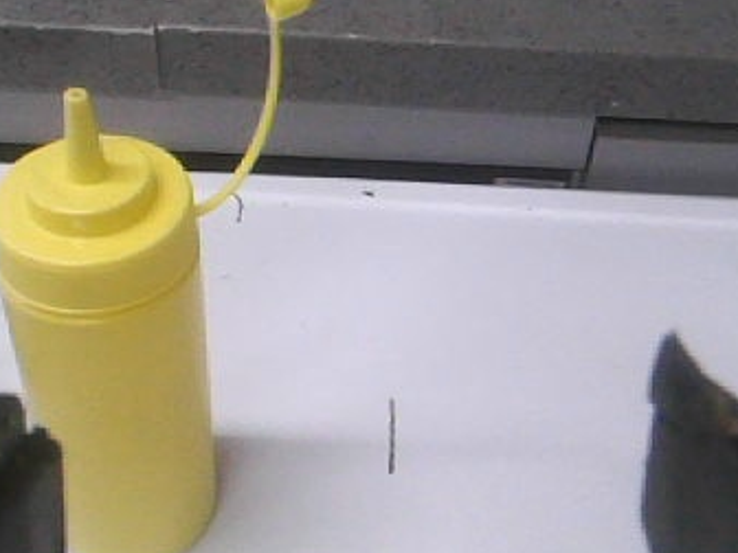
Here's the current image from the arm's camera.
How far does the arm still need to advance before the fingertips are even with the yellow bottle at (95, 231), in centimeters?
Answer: 18.2
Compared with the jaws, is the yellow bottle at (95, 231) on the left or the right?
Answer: left
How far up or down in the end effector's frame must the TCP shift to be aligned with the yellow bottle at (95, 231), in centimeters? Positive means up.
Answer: -5.4
